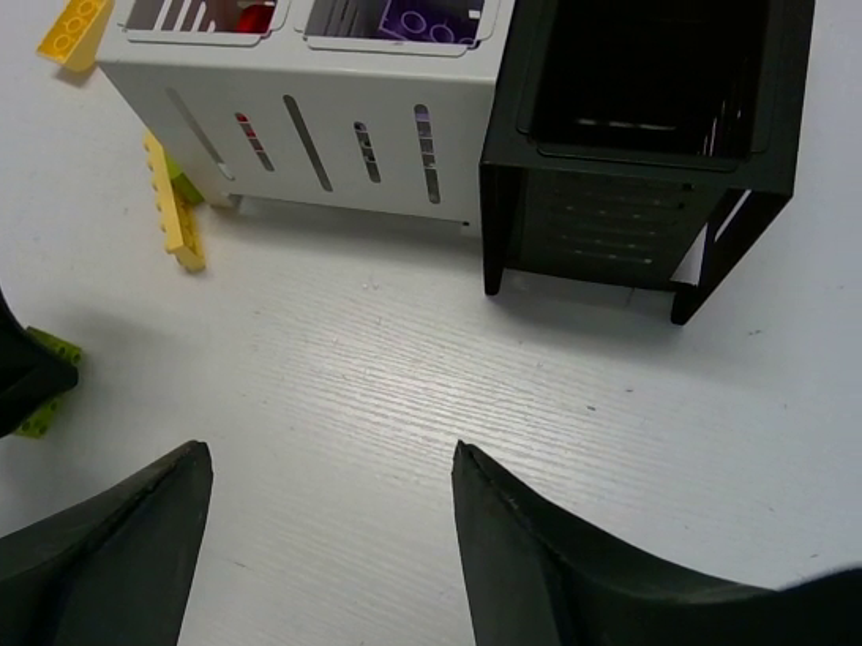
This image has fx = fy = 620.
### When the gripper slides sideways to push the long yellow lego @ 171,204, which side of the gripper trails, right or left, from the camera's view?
Right.

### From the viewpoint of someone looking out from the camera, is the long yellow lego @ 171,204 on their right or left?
Left.

